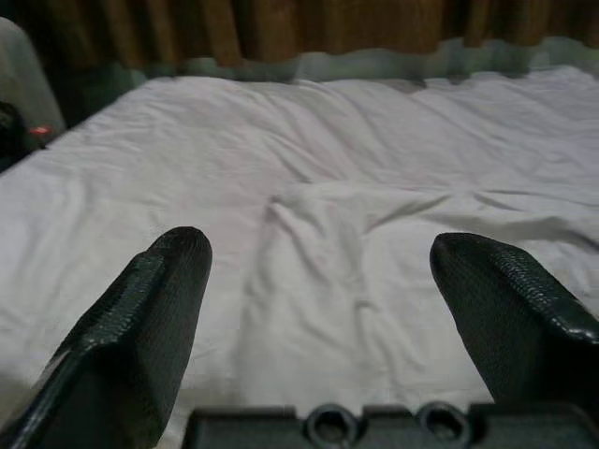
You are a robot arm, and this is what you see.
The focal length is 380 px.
The point at (401, 378) is at a depth of 13.1 inches.
The point at (577, 109) is at a depth of 32.1 inches.
The point at (251, 256) is at a depth of 20.2 inches.
The point at (345, 243) is at a depth of 17.9 inches.
The point at (237, 132) is at a depth of 34.2 inches.
The point at (424, 360) is at a depth of 13.2 inches.
The distance between the lens and the point at (462, 154) is 28.1 inches.
The point at (577, 109) lies at a distance from the point at (424, 360) of about 30.3 inches.
